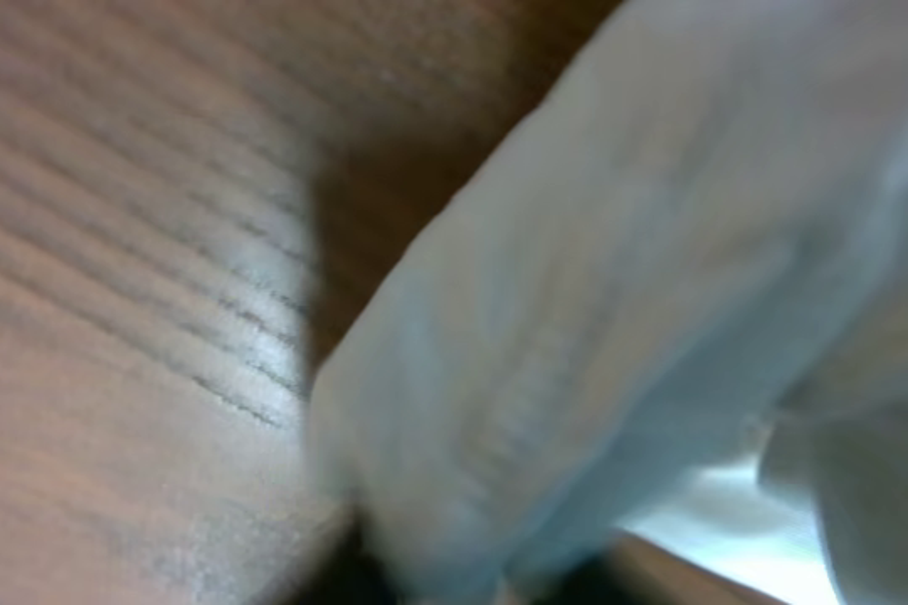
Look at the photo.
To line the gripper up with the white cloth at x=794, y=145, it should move 4 cm right and 6 cm up.
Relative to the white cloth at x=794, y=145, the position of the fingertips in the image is lower.
